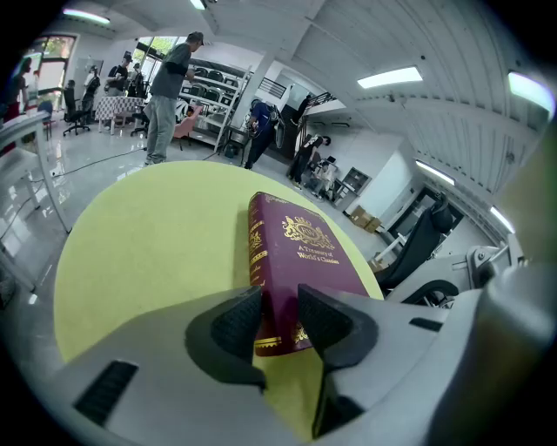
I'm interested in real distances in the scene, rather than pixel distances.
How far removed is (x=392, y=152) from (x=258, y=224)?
422.5cm

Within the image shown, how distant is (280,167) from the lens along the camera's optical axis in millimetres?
3696

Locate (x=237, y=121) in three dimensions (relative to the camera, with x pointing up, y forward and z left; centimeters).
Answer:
(233.9, 252.9, 95.7)

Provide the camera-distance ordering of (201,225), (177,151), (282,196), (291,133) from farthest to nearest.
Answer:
(291,133) → (177,151) → (282,196) → (201,225)

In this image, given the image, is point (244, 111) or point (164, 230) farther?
point (244, 111)

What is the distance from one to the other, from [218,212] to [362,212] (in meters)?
3.922

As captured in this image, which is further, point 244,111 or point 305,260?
point 244,111

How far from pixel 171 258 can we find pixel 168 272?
0.017 m

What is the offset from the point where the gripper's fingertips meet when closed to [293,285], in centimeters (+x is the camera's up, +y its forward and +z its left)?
(-0.6, 0.6, -0.6)

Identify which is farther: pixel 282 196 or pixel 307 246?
pixel 282 196

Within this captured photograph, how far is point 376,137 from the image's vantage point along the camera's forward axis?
3001 millimetres

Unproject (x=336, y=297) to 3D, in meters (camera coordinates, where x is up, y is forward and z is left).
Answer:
(-0.048, 0.073, -0.037)

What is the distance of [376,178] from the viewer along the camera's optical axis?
2.920m

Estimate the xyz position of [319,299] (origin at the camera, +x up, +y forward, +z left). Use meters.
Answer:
(-0.049, 0.075, -0.026)

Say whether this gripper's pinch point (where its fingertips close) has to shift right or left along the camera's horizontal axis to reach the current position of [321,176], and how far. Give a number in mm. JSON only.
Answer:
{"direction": "right", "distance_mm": 1158}

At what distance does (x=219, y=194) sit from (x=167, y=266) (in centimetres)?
16.5

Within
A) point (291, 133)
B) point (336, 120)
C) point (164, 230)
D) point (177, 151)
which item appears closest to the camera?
point (164, 230)

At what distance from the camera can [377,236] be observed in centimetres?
380.3

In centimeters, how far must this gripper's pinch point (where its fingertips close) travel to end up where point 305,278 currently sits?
3.1

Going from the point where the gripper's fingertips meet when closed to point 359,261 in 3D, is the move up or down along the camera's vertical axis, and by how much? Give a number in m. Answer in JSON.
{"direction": "down", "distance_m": 0.054}

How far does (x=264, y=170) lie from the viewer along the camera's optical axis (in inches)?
123.33

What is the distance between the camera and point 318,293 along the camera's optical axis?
0.082 m

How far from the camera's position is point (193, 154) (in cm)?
194.0

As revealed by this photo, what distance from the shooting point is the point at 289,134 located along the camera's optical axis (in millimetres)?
5601

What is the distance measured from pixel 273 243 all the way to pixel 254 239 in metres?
0.025

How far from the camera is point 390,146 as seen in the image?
2584 mm

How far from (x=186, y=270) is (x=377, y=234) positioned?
523.9 centimetres
